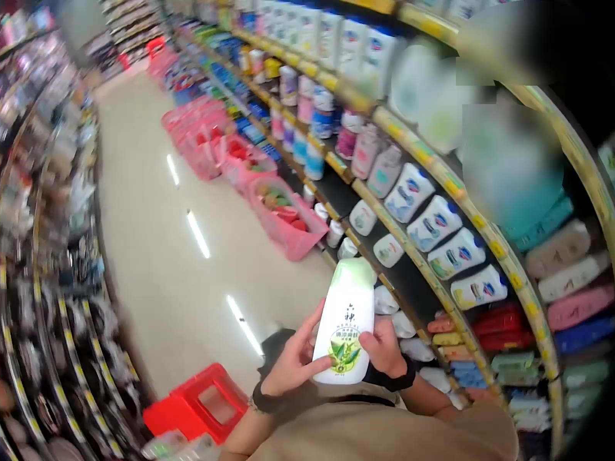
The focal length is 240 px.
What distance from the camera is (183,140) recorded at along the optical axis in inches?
55.81

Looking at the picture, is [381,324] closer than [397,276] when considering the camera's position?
Yes

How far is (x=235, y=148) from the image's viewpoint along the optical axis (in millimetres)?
1404

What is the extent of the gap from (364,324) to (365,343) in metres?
0.023

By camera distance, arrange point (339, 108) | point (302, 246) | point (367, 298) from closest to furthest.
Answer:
point (367, 298) → point (339, 108) → point (302, 246)

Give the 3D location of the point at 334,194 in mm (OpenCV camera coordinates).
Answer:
(125, -162, 1055)

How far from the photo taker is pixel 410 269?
0.925 m

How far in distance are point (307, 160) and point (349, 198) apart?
27.2 cm

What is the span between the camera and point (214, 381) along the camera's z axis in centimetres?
97.2

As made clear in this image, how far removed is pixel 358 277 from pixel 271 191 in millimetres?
1062

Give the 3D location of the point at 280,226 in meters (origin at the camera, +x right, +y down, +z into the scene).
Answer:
(-0.141, -0.019, 1.211)

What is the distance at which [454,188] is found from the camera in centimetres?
43.5

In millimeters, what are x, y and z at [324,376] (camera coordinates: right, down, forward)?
(26, 183, 254)

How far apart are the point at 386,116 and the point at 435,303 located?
79.8 cm

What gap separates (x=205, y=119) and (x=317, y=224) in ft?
3.766

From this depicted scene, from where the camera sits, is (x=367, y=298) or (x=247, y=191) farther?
(x=247, y=191)

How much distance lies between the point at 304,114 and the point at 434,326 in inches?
40.27

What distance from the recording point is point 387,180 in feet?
2.173

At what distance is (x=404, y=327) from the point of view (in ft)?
3.138

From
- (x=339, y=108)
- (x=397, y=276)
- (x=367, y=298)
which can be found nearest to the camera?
(x=367, y=298)

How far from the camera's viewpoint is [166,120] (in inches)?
58.06

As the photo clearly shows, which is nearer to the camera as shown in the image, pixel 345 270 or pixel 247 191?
pixel 345 270

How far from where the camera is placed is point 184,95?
1.748 metres
